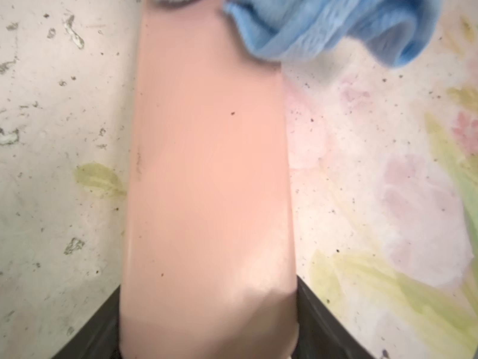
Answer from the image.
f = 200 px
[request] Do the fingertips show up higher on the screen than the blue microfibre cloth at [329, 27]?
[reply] No
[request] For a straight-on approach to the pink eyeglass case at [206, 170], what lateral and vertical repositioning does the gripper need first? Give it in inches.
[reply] Left by 0.1 inches / up by 2.0 inches
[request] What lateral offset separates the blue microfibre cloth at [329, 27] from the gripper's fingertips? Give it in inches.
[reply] Right by 1.8 inches
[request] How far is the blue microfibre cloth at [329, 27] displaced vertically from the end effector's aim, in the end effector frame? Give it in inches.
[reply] Up by 4.0 inches
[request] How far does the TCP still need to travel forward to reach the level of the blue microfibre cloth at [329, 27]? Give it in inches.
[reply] Around 1.3 inches
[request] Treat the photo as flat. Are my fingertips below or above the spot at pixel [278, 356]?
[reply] Above
